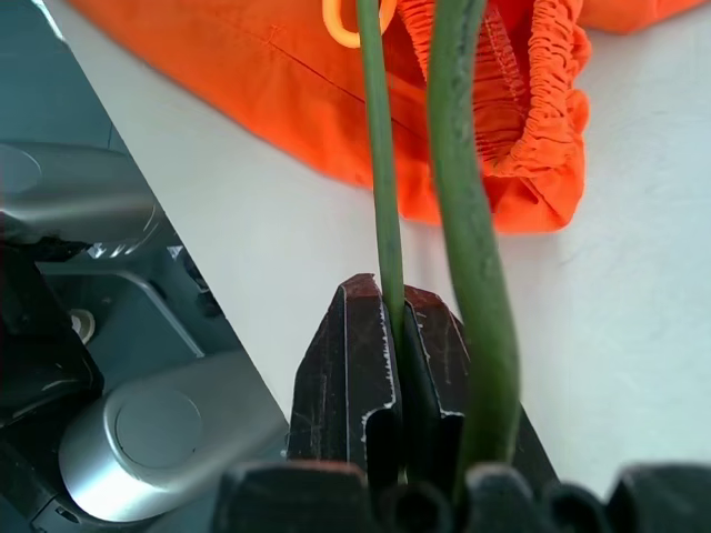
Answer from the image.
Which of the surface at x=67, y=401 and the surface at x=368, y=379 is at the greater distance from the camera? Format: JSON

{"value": "surface at x=67, y=401"}

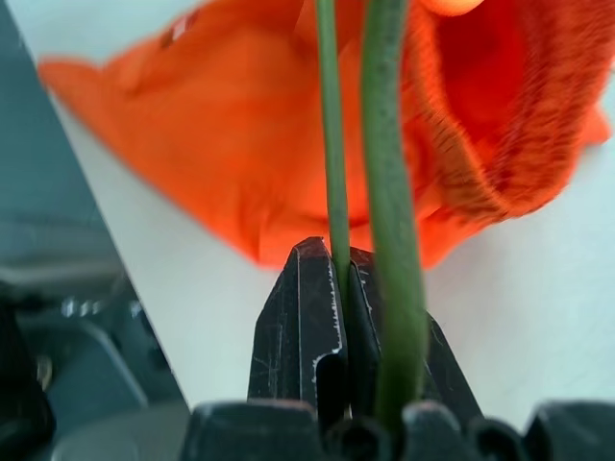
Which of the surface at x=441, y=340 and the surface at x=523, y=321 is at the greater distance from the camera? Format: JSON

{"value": "surface at x=523, y=321"}

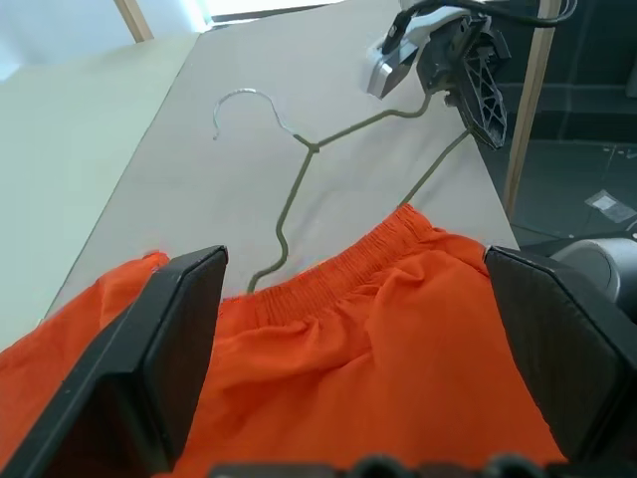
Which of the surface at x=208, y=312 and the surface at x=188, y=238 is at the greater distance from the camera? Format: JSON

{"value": "surface at x=188, y=238"}

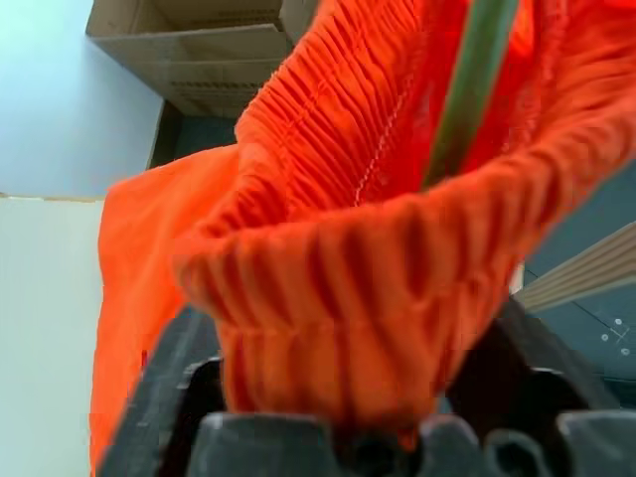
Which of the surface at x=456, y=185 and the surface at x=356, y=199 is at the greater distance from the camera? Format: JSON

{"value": "surface at x=356, y=199"}

